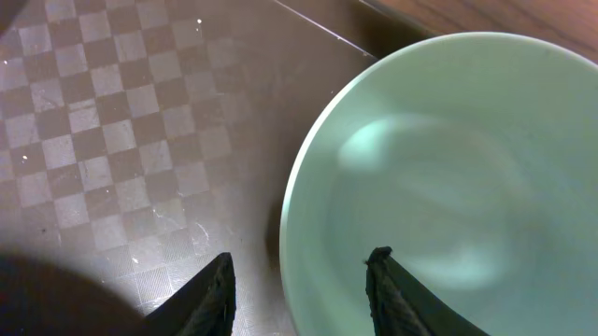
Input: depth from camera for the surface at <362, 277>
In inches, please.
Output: Relative to the camera, the surface at <362, 277> sits at a depth of 5.0 in.
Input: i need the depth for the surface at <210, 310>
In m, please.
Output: The camera is separated from the surface at <210, 310> by 0.076 m.
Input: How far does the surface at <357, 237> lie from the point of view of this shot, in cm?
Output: The z-distance from the camera to the surface at <357, 237> is 12.9 cm.
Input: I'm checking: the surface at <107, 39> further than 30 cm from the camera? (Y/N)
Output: N
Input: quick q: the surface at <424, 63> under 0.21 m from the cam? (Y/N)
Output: Y
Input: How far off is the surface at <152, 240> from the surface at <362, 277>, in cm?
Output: The segment joining the surface at <362, 277> and the surface at <152, 240> has a length of 8.9 cm.
